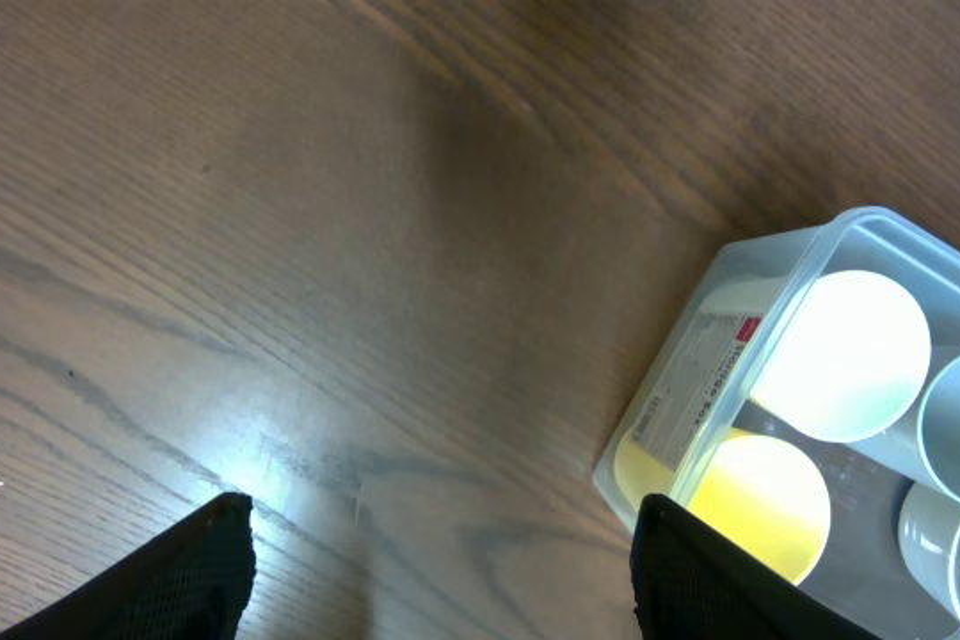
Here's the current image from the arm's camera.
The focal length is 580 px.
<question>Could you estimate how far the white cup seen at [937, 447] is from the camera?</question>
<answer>around 26.5 cm</answer>
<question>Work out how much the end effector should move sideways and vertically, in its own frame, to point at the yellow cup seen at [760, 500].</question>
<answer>14.5 cm to the right, 11.2 cm down</answer>
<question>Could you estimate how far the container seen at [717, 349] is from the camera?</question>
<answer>around 26.9 cm</answer>
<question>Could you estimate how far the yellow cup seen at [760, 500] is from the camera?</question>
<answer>around 25.5 cm</answer>
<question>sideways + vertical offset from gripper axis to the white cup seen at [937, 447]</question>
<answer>23.4 cm to the right, 9.7 cm down</answer>
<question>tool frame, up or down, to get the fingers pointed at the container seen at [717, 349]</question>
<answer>down</answer>
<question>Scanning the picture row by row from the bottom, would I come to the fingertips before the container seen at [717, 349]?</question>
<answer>yes</answer>
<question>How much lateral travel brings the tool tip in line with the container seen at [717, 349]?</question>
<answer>13.2 cm to the right</answer>
